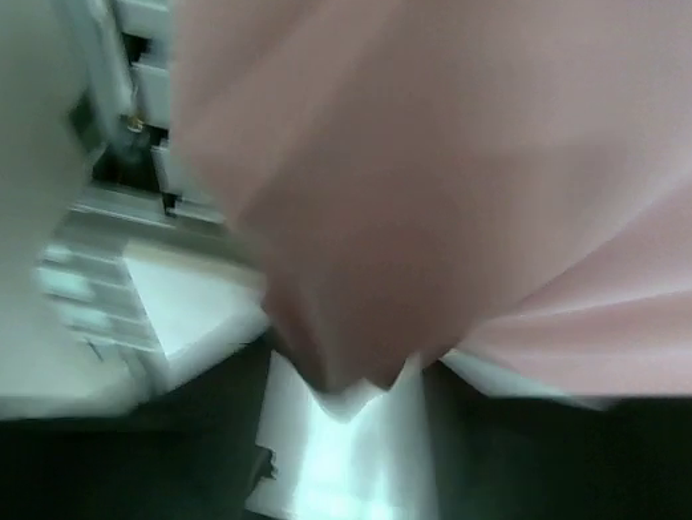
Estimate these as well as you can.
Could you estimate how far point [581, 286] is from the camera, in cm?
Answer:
Approximately 12.2 cm.
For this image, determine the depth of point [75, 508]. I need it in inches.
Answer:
Approximately 2.3 in.
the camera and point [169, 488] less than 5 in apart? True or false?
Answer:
True.
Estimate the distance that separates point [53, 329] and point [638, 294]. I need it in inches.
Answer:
Approximately 8.1 in.
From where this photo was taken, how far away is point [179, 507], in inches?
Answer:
Approximately 3.1 in.
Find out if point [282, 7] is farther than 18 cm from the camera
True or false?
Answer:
False.
